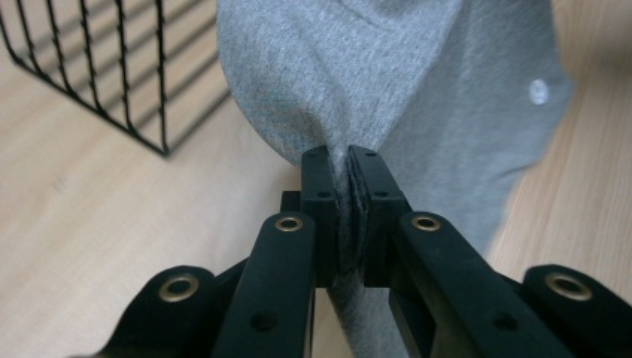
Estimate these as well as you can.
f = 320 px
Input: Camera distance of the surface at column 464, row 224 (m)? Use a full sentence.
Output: The depth of the surface at column 464, row 224 is 0.195 metres.
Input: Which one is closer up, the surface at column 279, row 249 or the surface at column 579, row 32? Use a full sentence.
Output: Between the surface at column 279, row 249 and the surface at column 579, row 32, the lens is nearest to the surface at column 279, row 249.
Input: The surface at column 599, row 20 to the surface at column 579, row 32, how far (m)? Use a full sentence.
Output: Measured point to point, the surface at column 599, row 20 and the surface at column 579, row 32 are 0.033 metres apart.
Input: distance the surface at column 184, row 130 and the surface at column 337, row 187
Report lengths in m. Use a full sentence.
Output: The surface at column 184, row 130 and the surface at column 337, row 187 are 0.158 metres apart.
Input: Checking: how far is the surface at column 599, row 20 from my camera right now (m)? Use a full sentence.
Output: The surface at column 599, row 20 sits 0.303 metres from the camera.
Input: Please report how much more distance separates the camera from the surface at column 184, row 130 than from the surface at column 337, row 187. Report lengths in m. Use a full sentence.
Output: The depth gap between the surface at column 337, row 187 and the farther surface at column 184, row 130 is 0.118 metres.
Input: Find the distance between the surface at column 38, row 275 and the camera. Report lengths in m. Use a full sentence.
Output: The surface at column 38, row 275 lies at roughly 0.173 metres from the camera.
